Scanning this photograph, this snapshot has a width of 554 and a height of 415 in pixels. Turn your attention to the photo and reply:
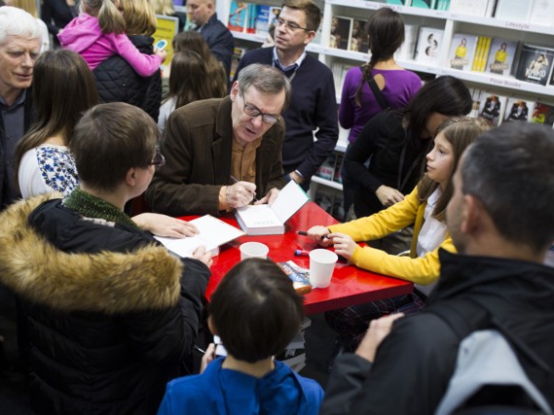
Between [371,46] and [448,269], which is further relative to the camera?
[371,46]

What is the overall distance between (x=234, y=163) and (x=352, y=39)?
240 cm

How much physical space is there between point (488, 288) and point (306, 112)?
2.50m

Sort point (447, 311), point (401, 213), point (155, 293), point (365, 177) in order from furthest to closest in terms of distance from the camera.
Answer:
point (365, 177), point (401, 213), point (155, 293), point (447, 311)

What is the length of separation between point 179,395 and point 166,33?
15.0 ft

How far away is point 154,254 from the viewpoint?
4.25ft

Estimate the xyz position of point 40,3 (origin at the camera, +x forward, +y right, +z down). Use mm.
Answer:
(5360, -2481, -2144)

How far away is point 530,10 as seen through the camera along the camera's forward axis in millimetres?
3594

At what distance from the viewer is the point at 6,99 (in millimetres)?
2107

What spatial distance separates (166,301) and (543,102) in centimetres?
360

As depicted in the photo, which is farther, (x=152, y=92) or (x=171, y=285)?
(x=152, y=92)

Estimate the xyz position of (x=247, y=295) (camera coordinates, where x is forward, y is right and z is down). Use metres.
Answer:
(1.20, -0.07, 0.21)

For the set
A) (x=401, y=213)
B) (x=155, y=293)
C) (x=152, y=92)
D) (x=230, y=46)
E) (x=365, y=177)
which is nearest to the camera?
(x=155, y=293)

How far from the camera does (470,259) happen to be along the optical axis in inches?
37.2

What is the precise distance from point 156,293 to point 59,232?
0.30 metres

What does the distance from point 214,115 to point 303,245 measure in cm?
77

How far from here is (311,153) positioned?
337cm

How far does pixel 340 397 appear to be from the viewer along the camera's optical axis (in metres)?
1.02

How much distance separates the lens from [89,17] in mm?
3266

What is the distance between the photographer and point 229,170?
2429 millimetres

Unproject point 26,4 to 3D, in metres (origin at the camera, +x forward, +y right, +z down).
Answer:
(3.65, -1.79, -1.46)

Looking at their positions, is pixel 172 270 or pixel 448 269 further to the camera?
pixel 172 270

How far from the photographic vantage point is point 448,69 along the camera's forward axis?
3.95 meters
